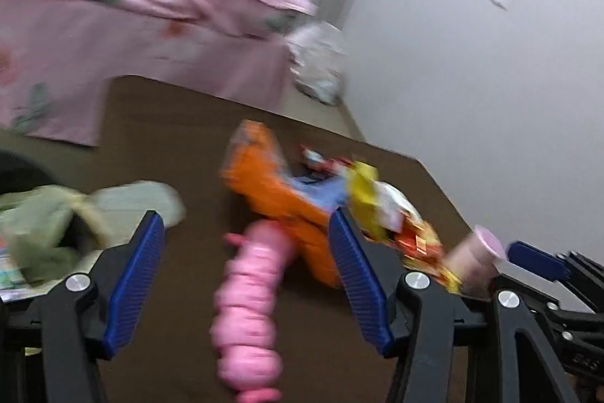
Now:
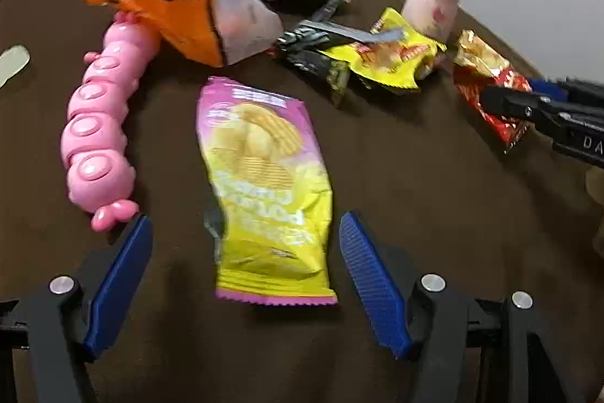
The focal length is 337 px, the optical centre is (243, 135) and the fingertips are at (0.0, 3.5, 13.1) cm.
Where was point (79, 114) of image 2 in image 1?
[246, 311]
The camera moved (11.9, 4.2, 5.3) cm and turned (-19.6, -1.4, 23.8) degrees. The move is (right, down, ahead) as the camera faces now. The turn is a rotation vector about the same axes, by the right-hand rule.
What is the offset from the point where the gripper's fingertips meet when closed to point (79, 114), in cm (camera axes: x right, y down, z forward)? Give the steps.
Match in image 1: (246, 311)
Lens distortion: too large to triangulate
Depth: about 15.8 cm
Right of the camera: about -8.4 cm
Down from the camera: about -1.1 cm
From the fingertips = (right, down, depth) - fingertips = (-8.4, -1.1, 15.8) - (0.0, 3.5, 13.1) = (-8.4, -4.6, 2.7) cm
Would closing now pinch that exact spot? no
